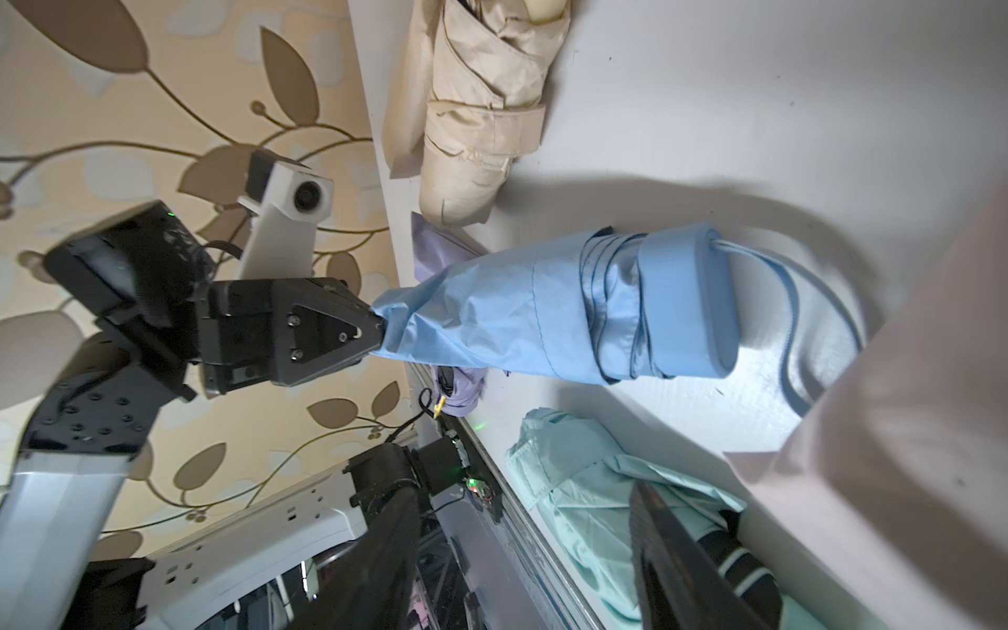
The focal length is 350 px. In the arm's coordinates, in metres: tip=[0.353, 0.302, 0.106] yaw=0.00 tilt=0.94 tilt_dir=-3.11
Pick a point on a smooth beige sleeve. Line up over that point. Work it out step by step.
Smooth beige sleeve: at (418, 73)
Going straight down, the gripper lands at: (709, 369)
Error right in the picture ~ -0.182 m
Error up in the picture ~ 0.106 m
Picture right, in the arm's axes = (cos(yaw), sin(yaw)) = (cos(0.00), sin(0.00)) = (1.000, 0.000)
Picture up, in the arm's axes = (-sin(yaw), cos(yaw)) = (0.000, 1.000)
Move = error right * picture right + error up * picture up = -0.182 * (1.000, 0.000) + 0.106 * (0.000, 1.000) = (-0.182, 0.106) m
Target = tip + move = (0.353, 0.302) + (-0.182, 0.106) = (0.171, 0.408) m
Length of the move = sqrt((-0.182)**2 + 0.106**2) = 0.211 m
Lined up to begin with (within 0.02 m)? 0.211 >= 0.02, so no
